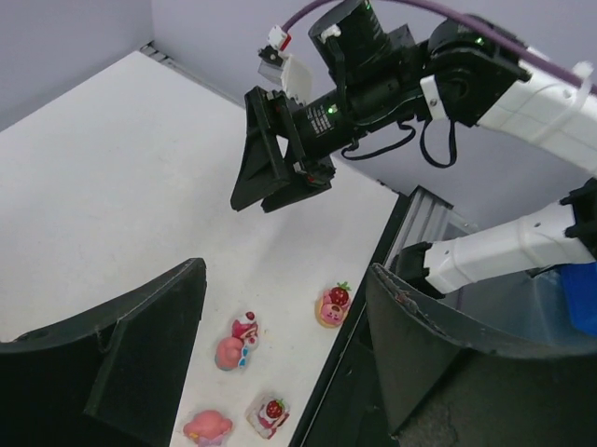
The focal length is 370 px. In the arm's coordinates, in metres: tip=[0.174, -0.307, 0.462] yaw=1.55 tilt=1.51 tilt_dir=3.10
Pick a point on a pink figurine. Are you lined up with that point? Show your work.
Pink figurine: at (266, 416)
Going straight down, the gripper lands at: (213, 415)
Gap right in the image ≈ 0.066 m
Gap up in the image ≈ 0.000 m
Image right, in the arm's axes = (cos(yaw), sin(yaw)) = (cos(1.55), sin(1.55)) = (0.021, 1.000)
Image up, in the arm's axes = (-sin(yaw), cos(yaw)) = (-1.000, 0.021)
Move = gap right × image right + gap up × image up = 0.066 × (0.021, 1.000) + 0.000 × (-1.000, 0.021) = (0.001, 0.066) m
Goal = tip + move = (0.174, -0.307) + (0.001, 0.066) = (0.175, -0.241) m
Length of the move = √(0.001² + 0.066²) = 0.066 m
Lined up (within 0.02 m)? 0.066 ≥ 0.02, so no
